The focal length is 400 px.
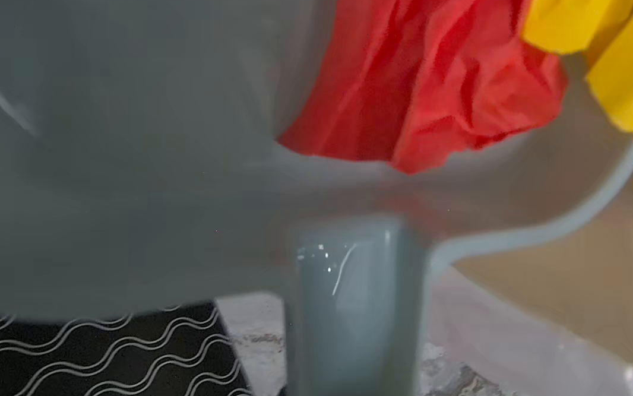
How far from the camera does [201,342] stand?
61.5 cm

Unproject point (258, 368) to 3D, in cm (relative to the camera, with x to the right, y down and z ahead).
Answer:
(-7.4, 20.7, 53.7)

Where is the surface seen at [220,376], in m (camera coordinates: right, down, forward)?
(-0.138, 0.242, 0.604)

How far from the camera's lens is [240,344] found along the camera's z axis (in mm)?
555

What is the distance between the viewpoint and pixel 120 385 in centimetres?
51.9

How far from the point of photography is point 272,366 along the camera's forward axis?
51.7cm

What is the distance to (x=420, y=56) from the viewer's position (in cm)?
8.2

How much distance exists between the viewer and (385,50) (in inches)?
3.37

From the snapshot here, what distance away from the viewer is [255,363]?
538mm

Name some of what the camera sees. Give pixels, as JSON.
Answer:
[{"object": "tipped dustpan", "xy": [64, 64]}]

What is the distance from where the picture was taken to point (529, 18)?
0.077m
